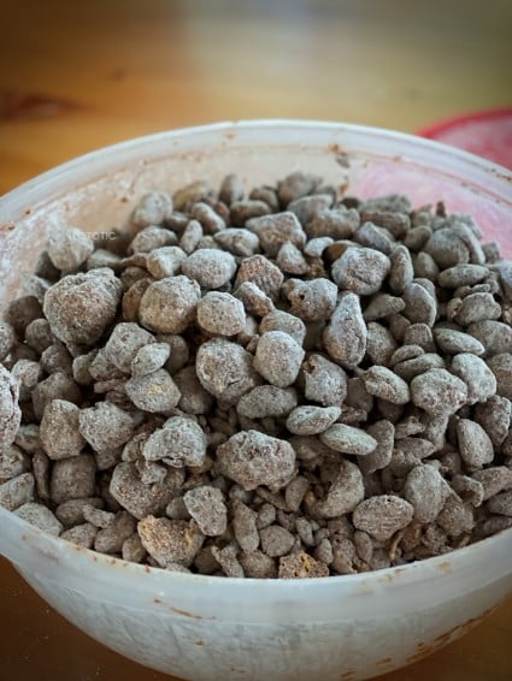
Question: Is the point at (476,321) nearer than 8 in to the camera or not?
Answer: no

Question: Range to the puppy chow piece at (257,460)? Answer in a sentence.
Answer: From where the picture was taken, the puppy chow piece at (257,460) is about 17.2 in away.

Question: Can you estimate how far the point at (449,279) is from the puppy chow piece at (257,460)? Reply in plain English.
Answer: Straight-line distance, the puppy chow piece at (257,460) to the point at (449,279): 4.8 in.

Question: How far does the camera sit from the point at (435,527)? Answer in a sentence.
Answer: The distance between the camera and the point at (435,527) comes out to 17.5 in.

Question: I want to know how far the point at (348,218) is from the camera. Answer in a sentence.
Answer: Looking through the camera, the point at (348,218) is about 21.3 in away.

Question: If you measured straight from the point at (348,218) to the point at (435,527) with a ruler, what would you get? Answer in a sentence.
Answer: The distance separating the point at (348,218) and the point at (435,527) is roughly 6.1 in.

